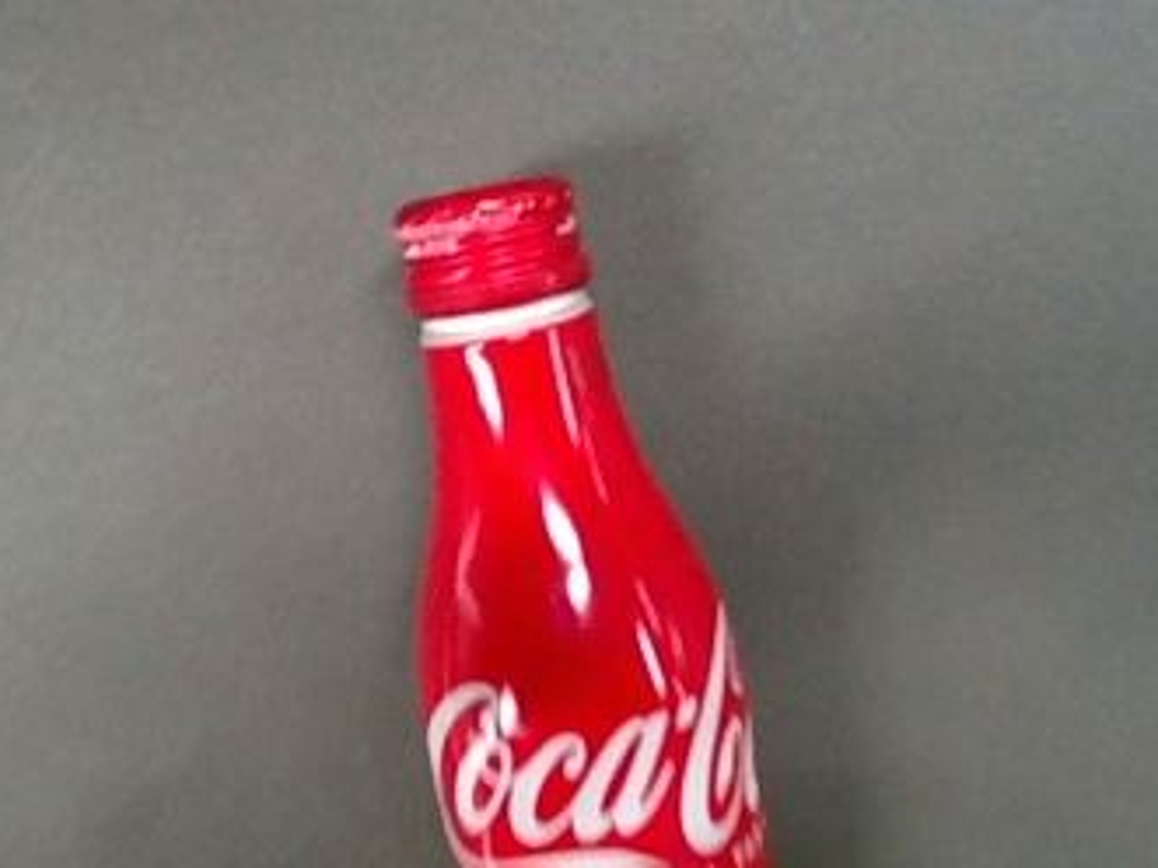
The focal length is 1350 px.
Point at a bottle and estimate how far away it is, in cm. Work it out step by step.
Location: (579, 659)
Opposite edges: (431, 765), (748, 711)
Span in the image = √((748 - 431)² + (765 - 711)²) = 322 px
Physical span ≈ 4.8 cm
Depth = focal length × physical span / span in the image = 1350 × 4.8 / 322 = 20.1 cm
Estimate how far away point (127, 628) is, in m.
0.249
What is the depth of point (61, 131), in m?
0.231
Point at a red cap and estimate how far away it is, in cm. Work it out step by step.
Location: (495, 246)
Opposite edges: (406, 264), (577, 228)
Span in the image = √((577 - 406)² + (264 - 228)²) = 175 px
Physical span ≈ 2.5 cm
Depth = focal length × physical span / span in the image = 1350 × 2.5 / 175 = 19.3 cm
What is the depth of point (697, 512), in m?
0.234
